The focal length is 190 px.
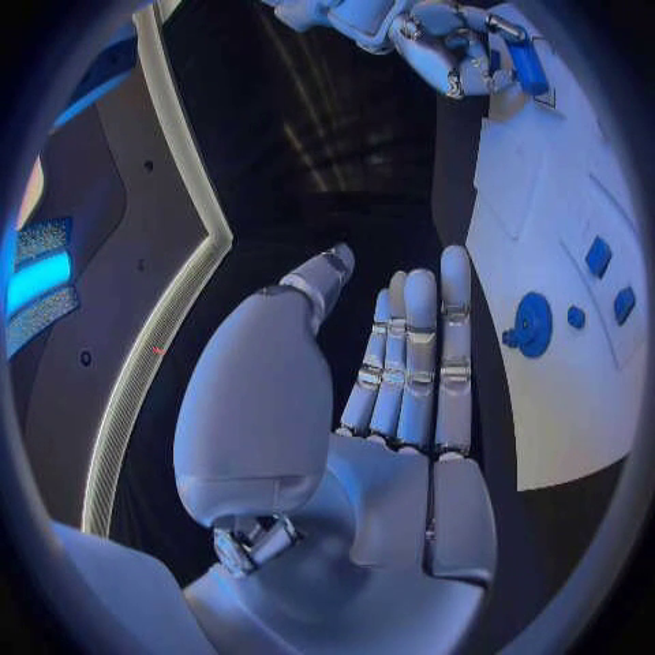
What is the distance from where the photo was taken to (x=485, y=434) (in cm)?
23.6

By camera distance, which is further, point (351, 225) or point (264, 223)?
point (264, 223)

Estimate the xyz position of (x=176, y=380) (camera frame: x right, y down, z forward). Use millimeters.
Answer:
(-994, 265, 932)

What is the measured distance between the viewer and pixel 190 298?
1.20 meters

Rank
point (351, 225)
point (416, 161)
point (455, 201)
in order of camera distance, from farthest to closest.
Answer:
point (351, 225)
point (416, 161)
point (455, 201)

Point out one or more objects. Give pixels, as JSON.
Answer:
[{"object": "disc", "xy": [528, 325]}]

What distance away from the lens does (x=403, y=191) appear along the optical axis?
2.610ft

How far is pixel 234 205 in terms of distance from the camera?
4.383 ft

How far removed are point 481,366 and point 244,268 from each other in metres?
1.29

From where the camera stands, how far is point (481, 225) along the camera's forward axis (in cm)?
24.9

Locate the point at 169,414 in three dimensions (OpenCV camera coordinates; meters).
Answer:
(-0.982, 0.418, 0.829)

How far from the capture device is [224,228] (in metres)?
1.41

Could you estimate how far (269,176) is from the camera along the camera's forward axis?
1.04m

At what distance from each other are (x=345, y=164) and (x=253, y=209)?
845mm

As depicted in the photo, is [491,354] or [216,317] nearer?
[491,354]

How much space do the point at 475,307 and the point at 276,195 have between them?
1272mm

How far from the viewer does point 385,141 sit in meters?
0.66

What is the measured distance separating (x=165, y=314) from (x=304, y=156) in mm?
1297
